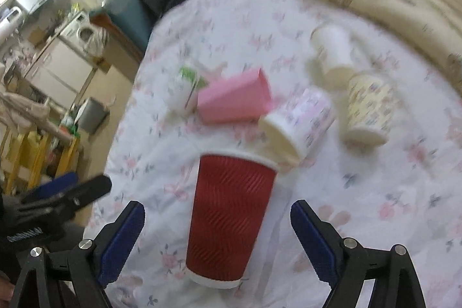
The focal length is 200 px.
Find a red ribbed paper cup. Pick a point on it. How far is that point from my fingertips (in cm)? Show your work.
Where the fingertips would meet: at (218, 203), depth ≈ 12.9 cm
Red ribbed paper cup: at (235, 183), depth ≈ 17.3 cm
Forward = object depth − fingertip depth = 17.3 − 12.9 = 4.4 cm
Right of the fingertips ≈ 1.5 cm
Down from the fingertips ≈ -0.6 cm
Distance = √(forward² + right² + down²) = √(4.4² + 1.5² + (-0.6)²) = 4.7 cm
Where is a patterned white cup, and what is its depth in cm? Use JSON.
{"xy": [296, 125], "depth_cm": 18.4}
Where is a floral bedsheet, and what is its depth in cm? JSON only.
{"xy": [242, 14], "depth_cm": 41.5}
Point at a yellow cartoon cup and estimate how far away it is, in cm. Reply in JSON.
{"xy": [371, 96], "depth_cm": 16.2}
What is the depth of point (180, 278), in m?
0.21
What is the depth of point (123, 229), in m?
0.09
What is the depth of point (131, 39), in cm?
48.4
